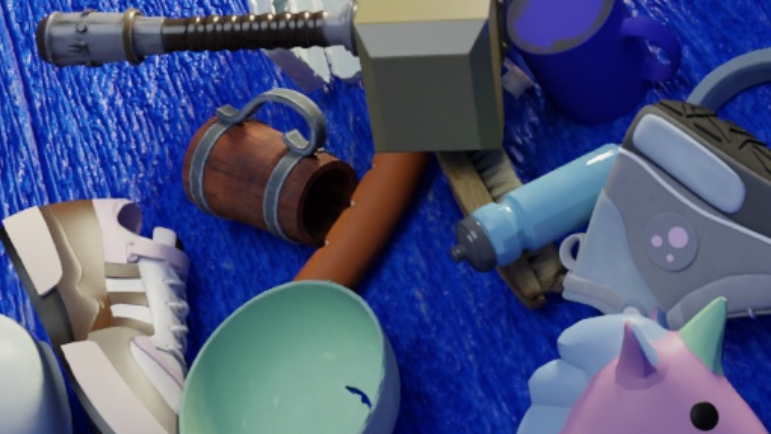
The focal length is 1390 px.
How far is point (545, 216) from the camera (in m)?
0.85
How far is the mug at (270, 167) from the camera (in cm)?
101.4
